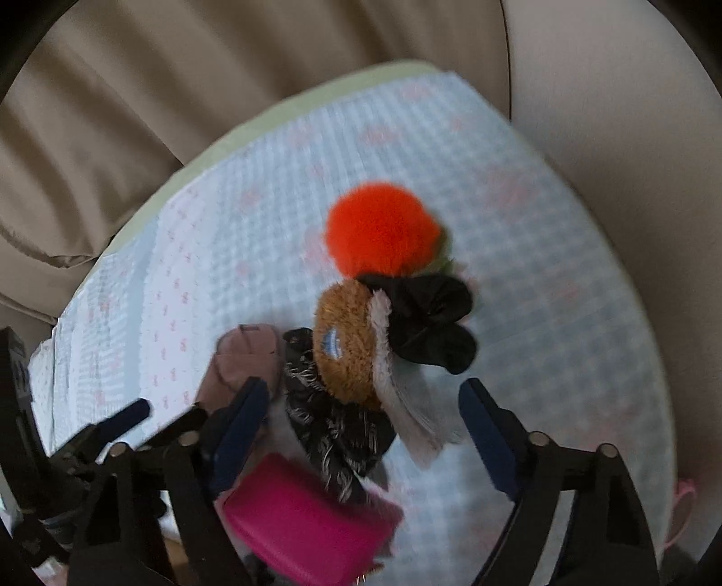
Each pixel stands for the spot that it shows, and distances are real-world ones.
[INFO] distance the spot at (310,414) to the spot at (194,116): 615 millimetres
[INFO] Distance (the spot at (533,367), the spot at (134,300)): 521 millimetres
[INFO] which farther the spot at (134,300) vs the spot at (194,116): the spot at (194,116)
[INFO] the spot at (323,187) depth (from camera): 266 millimetres
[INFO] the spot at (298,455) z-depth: 181 millimetres
